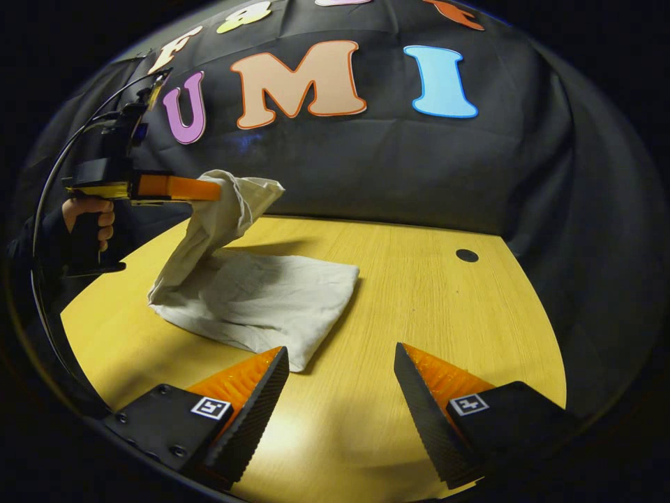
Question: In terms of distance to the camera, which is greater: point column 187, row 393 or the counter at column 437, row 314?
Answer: the counter at column 437, row 314

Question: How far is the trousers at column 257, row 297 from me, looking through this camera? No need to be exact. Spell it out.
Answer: thirty-five centimetres

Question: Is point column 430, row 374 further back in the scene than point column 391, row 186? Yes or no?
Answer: no

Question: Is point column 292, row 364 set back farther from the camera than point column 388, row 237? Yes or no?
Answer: no

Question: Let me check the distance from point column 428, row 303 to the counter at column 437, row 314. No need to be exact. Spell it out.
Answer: three centimetres

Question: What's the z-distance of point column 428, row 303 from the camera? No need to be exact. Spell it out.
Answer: thirty-five centimetres

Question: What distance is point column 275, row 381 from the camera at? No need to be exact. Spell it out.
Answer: eleven centimetres

